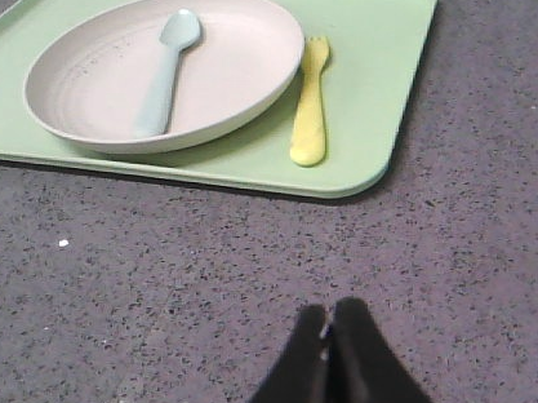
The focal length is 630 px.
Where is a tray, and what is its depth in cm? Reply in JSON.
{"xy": [374, 20], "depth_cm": 52.1}
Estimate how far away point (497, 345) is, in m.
0.29
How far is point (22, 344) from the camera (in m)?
0.32
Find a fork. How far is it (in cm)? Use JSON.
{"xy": [308, 142], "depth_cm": 40.0}
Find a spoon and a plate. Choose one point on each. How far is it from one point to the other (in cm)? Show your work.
Spoon: pixel (182, 30), depth ≈ 51.3 cm
Plate: pixel (88, 84), depth ≈ 47.5 cm
Gap in the image plane ≈ 7.8 cm
Depth gap = 51.3 − 47.5 = 3.8 cm
Total distance = √(gap in the image plane² + depth gap²) = √(7.8² + 3.8²) = 8.7 cm
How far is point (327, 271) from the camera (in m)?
0.33
